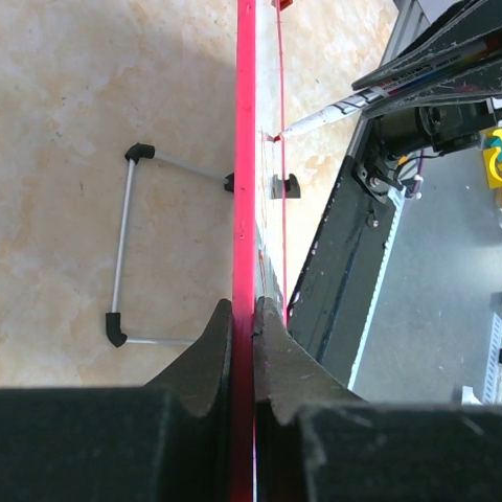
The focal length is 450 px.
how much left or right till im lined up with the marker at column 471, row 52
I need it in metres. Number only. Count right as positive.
0.11
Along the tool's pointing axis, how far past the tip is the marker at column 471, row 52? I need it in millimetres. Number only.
134
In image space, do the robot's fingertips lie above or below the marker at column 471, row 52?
below
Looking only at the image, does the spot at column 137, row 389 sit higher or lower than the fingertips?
lower
